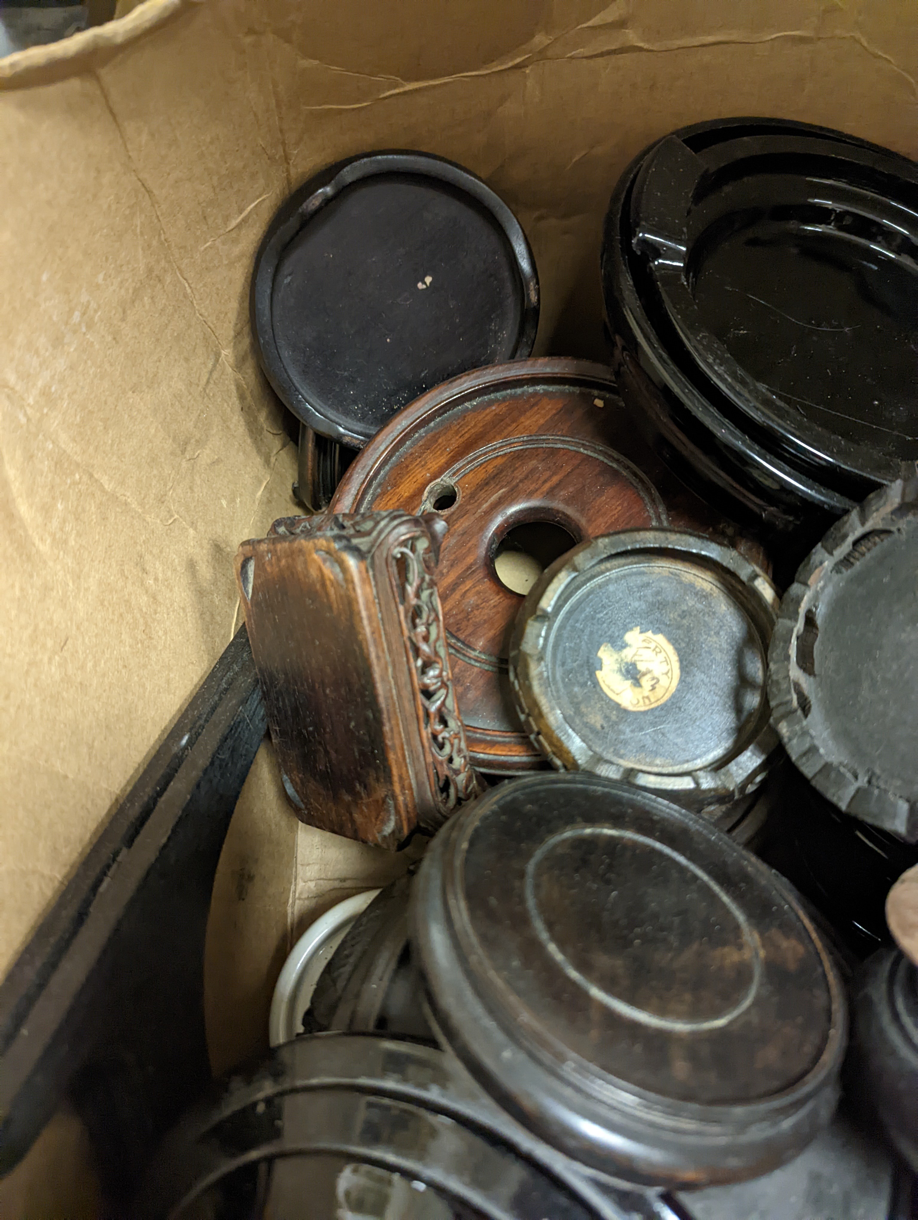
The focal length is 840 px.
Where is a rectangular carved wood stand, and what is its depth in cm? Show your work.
Position in the image: (356, 672)
Endpoints: (322, 516), (395, 846)
Size in pixels = √((395 − 322)² + (846 − 516)²) = 338 px
Physical size ≈ 8.6 cm
Distance from the camera = focal length × physical size / size in pixels = 840 × 8.6 / 338 = 21.4 cm
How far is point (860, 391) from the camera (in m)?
0.268
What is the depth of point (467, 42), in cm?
28.0
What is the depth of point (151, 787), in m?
0.220
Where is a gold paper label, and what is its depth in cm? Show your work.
Position in the image: (639, 670)
Endpoints: (605, 693), (673, 648)
Size in pixels = √((673 − 605)² + (693 − 648)²) = 82 px
Physical size ≈ 2.5 cm
Distance from the camera = focal length × physical size / size in pixels = 840 × 2.5 / 82 = 25.6 cm
